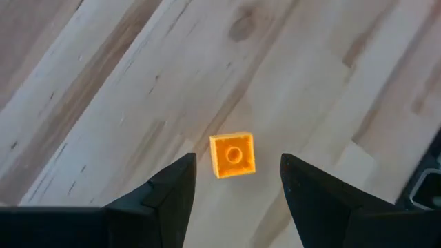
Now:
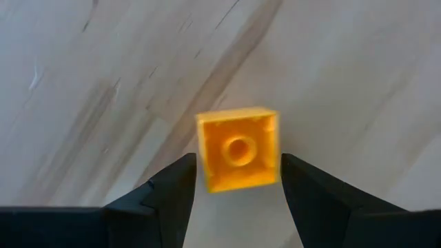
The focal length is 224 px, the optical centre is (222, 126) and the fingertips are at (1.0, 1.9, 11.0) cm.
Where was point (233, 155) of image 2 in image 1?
[231, 157]
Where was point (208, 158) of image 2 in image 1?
[217, 159]
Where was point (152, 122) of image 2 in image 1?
[184, 141]
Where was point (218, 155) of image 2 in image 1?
[223, 157]
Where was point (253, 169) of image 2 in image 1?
[241, 164]
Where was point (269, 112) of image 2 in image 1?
[248, 134]
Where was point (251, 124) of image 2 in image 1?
[240, 140]
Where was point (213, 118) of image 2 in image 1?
[220, 137]
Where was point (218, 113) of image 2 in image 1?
[222, 134]
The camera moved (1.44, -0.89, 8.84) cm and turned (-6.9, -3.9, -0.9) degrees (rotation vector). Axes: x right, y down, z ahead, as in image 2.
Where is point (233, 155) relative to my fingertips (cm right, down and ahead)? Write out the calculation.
In image 1: (231, 157)
Lens distortion: small
With the camera's turn undone = (231, 157) rotated by (6.9, 3.9, 0.9) degrees = (246, 130)
Shift in y = 130 - 155 = -25 px
Pixels from centre = 130 - 126 = 4 px
Depth = (focal length · move down - pixels from centre · move ahead) / shift = (224 · (-0.89) - 4 · 8.84) / (-25) = (-199.36 - 35.36) / (-25) = -234.72 / (-25) = 9.4 cm
Right of the camera = (x - centre x) · depth / focal length = (233 - 222) · 9.4 / 224 = 0.5 cm
Down from the camera = (y - centre y) · depth / focal length = (155 - 126) · 9.4 / 224 = 1.2 cm
Offset = (right, down, depth) - fingertips = (0.5, 1.2, 9.4) - (1.0, 1.9, 11.0) = (-0.5, -0.7, -1.6) cm
Between the fingers? maybe
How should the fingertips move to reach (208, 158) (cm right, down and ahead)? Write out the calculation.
In image 1: (217, 159)
Lens distortion: small
With the camera's turn undone = (217, 159) rotated by (6.9, 3.9, 0.9) degrees = (232, 132)
Shift in y = 132 - 158 = -26 px
Pixels from centre = 132 - 126 = 6 px
Depth = (focal length · move down - pixels from centre · move ahead) / shift = (224 · (-0.89) - 6 · 8.84) / (-26) = (-199.36 - 53.04) / (-26) = -252.4 / (-26) = 9.7 cm
Right of the camera = (x - centre x) · depth / focal length = (208 - 222) · 9.7 / 224 = -0.6 cm
Down from the camera = (y - centre y) · depth / focal length = (158 - 126) · 9.7 / 224 = 1.4 cm
Offset = (right, down, depth) - fingertips = (-0.6, 1.4, 9.7) - (1.0, 1.9, 11.0) = (-1.6, -0.5, -1.3) cm
Between the fingers? yes
